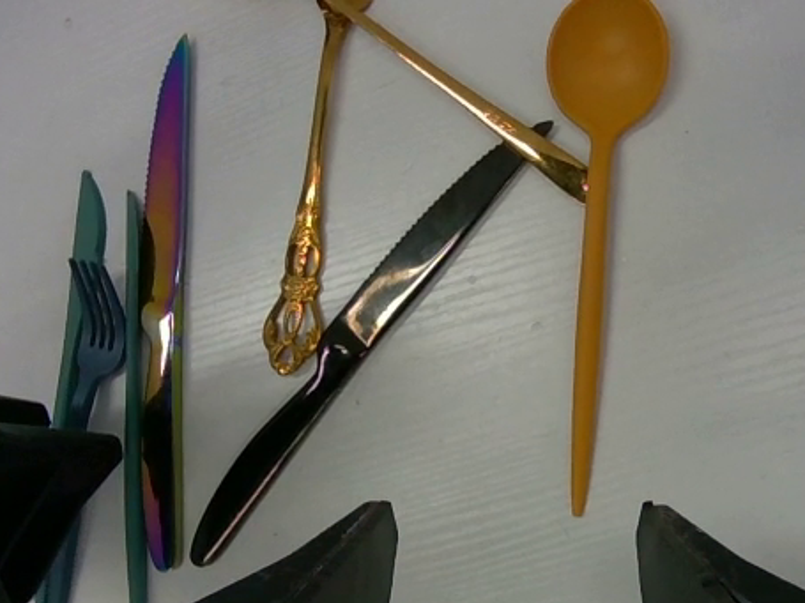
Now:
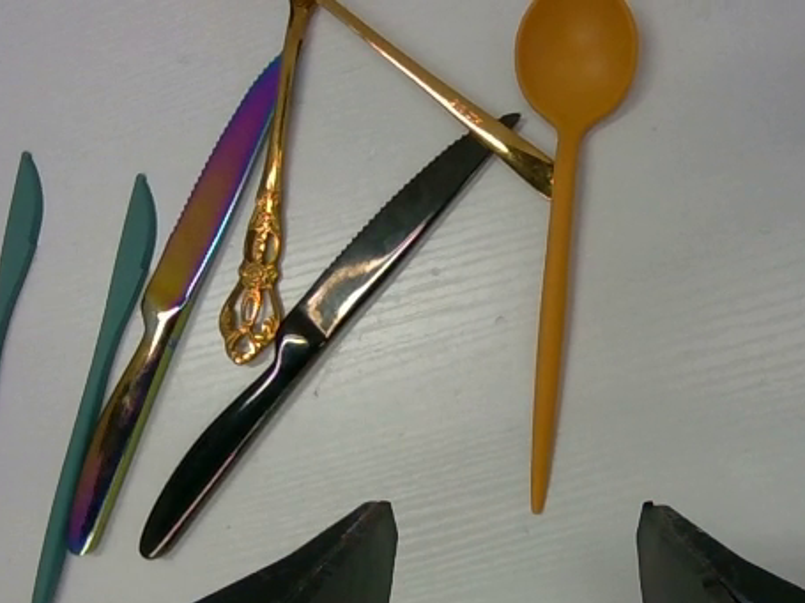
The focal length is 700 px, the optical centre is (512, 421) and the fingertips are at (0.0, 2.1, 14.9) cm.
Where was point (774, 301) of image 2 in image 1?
out of view
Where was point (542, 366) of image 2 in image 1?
[580, 371]
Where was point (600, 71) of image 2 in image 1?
[632, 76]
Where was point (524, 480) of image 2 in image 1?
[564, 483]
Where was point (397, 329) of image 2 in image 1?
[436, 337]
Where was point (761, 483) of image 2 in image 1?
[804, 482]
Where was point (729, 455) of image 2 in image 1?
[771, 454]
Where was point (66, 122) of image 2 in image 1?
[122, 143]
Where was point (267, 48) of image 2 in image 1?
[305, 67]
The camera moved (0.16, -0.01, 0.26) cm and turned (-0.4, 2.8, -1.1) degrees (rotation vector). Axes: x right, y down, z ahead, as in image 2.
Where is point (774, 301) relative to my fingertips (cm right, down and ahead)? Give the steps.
In image 1: out of view, so can't triangulate
Estimated depth ≈ 22.6 cm
Right of the camera = (x − centre x) × depth / focal length = (774 − 512) × 22.6 / 700 = 8.5 cm
Down from the camera = (y − centre y) × depth / focal length = (301 − 421) × 22.6 / 700 = -3.9 cm
Offset = (right, down, depth) − fingertips = (8.5, -3.9, 22.6) − (0.0, 2.1, 14.9) = (8.5, -6.0, 7.7) cm
If I closed now, would that point be between the fingertips? no
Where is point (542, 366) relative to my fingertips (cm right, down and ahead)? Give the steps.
In image 1: (580, 371)
Lens distortion: small
Corrected for the turn = (580, 371) rotated by (0.4, -2.8, 1.1) degrees = (547, 367)
Shift in x = 547 − 542 = 5 px, too small to triangulate
Estimated depth ≈ 23.6 cm
Right of the camera = (x − centre x) × depth / focal length = (542 − 512) × 23.6 / 700 = 1.0 cm
Down from the camera = (y − centre y) × depth / focal length = (366 − 421) × 23.6 / 700 = -1.9 cm
Offset = (right, down, depth) − fingertips = (1.0, -1.9, 23.6) − (0.0, 2.1, 14.9) = (1.0, -4.0, 8.7) cm
If I closed now, would that point be between the fingertips? no
